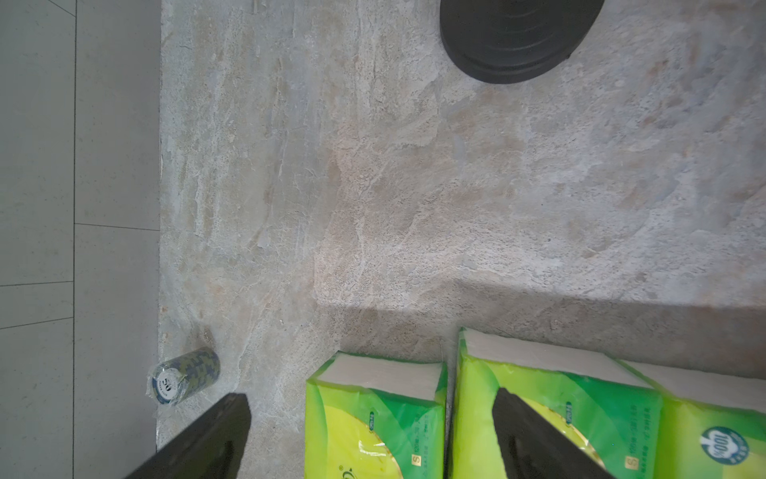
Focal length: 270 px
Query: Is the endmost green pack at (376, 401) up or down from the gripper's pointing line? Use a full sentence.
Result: In the gripper's own frame, the vertical direction toward the endmost green pack at (376, 401) is down.
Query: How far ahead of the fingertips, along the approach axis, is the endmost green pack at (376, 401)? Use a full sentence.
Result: The endmost green pack at (376, 401) lies ahead of the gripper tips, along the gripper axis, by 4.9 cm.
